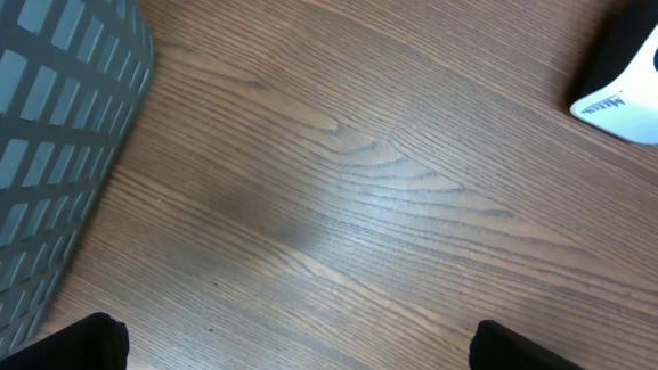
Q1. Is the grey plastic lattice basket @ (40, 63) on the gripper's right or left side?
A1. Going by the photo, left.

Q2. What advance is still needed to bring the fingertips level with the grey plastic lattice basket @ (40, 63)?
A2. That'd be 107 mm.

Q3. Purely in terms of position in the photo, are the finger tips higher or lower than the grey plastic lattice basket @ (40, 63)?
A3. In the photo, the finger tips appear lower than the grey plastic lattice basket @ (40, 63).

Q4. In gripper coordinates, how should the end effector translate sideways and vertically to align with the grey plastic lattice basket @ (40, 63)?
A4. It's 115 mm left and 57 mm up in the gripper's frame.

